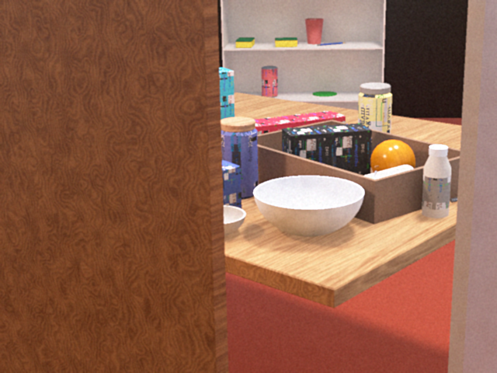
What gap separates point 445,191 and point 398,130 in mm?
641

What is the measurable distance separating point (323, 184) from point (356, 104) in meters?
2.159

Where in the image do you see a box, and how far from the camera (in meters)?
(331, 145), 1.603 meters

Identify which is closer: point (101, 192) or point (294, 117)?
point (101, 192)

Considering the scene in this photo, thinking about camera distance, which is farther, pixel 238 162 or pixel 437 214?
pixel 238 162

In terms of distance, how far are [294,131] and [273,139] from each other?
0.108 meters

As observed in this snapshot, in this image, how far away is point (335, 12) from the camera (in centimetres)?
344.3

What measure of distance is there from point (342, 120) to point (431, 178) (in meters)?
0.475

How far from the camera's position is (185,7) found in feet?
2.850

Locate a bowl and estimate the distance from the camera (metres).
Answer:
(308, 197), 1.442 metres

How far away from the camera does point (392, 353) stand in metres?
2.230

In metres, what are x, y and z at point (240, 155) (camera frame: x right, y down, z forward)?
(-0.015, -0.056, 1.503)

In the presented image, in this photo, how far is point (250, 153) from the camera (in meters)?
1.510

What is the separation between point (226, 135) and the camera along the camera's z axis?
1499 mm

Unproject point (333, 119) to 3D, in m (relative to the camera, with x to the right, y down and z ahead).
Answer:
(0.186, -0.147, 1.836)

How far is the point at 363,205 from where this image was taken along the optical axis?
140.3cm

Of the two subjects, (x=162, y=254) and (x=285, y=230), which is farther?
(x=285, y=230)

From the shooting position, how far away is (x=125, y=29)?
3.080 feet

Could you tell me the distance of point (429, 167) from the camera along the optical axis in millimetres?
1400
